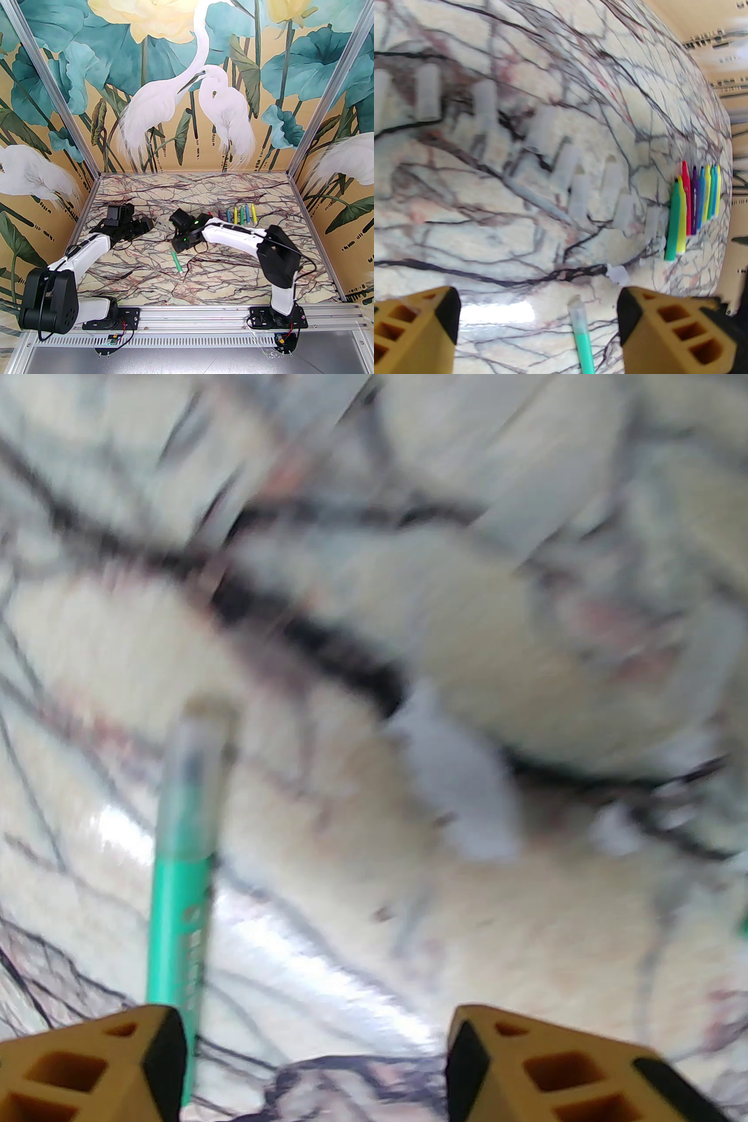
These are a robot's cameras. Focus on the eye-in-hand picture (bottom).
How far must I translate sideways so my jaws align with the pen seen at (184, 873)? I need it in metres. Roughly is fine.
0.04 left

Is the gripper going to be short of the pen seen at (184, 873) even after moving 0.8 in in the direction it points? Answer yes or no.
yes

